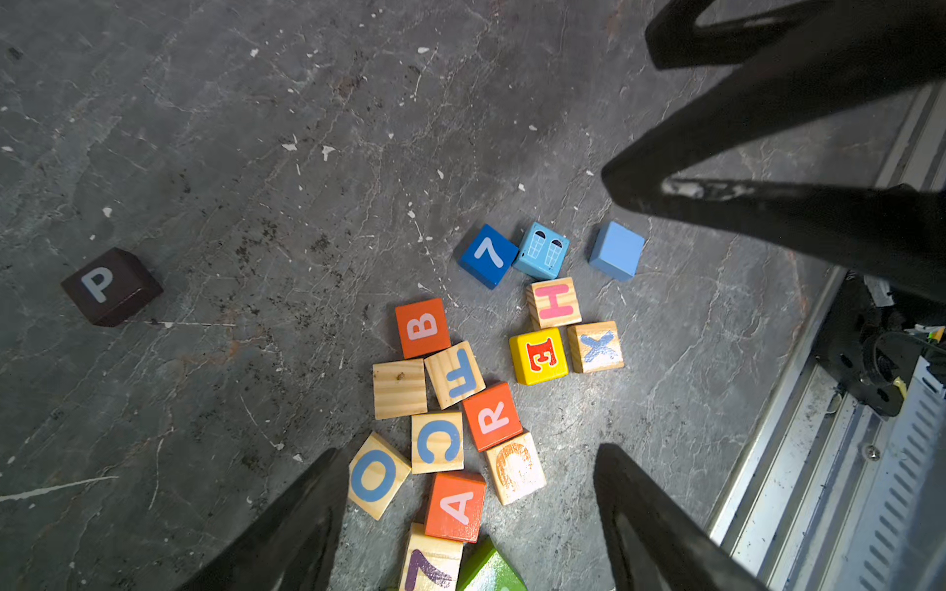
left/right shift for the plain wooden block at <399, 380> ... left: 0.043 m
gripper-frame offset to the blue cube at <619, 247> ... right: 0.106 m; up: 0.002 m; forward: 0.160 m
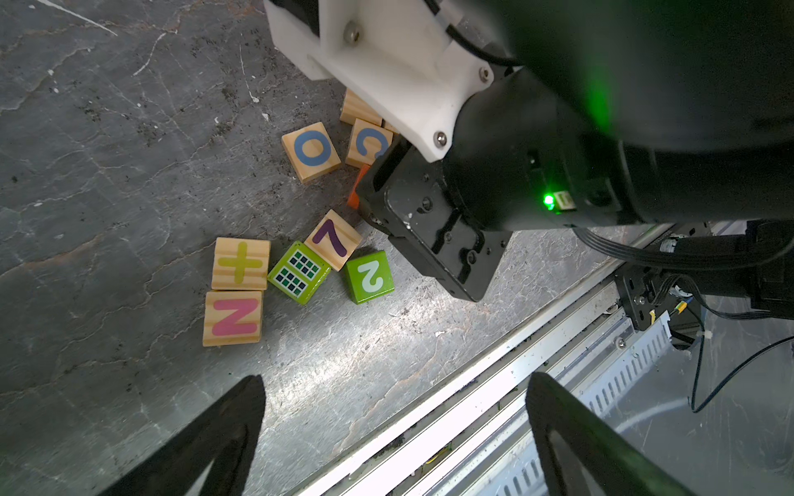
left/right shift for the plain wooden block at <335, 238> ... left: 0.042 m
